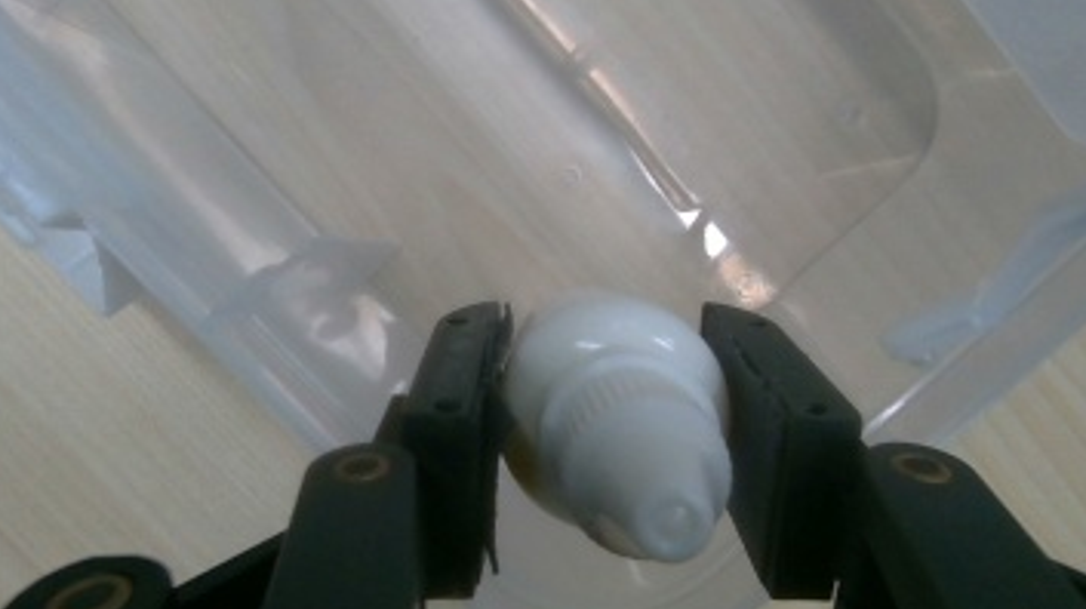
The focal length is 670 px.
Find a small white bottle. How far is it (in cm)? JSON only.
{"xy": [622, 422], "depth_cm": 7.4}
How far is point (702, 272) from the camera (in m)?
0.216
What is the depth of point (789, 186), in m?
0.214
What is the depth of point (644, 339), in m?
0.088
